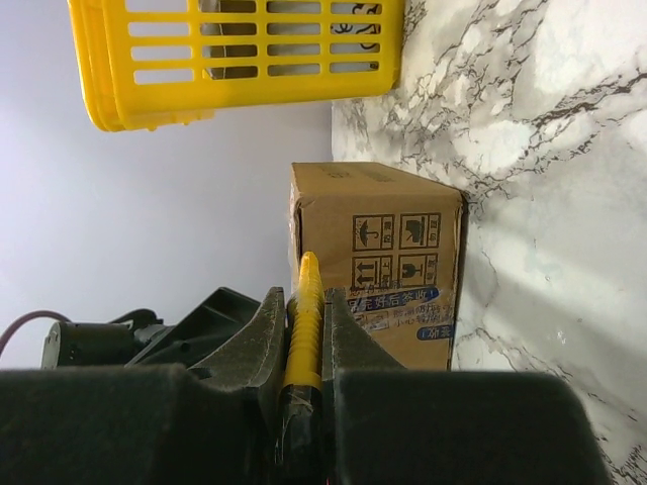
[request] quick q: the surface at 440,320 under 10cm from the cam?
[reply] no
[request] What's the 3D distance the surface at 440,320 to the surface at 153,344?
[reply] 22cm
[request] Measure the surface at 591,53 to the surface at 112,87, straight line.
[reply] 29cm
